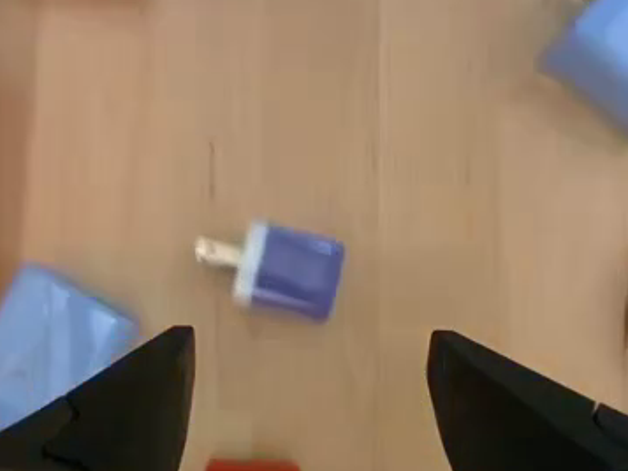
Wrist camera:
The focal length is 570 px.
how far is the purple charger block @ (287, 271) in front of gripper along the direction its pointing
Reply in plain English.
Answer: The purple charger block @ (287, 271) lies ahead of the gripper tips, along the gripper axis, by 8.4cm.
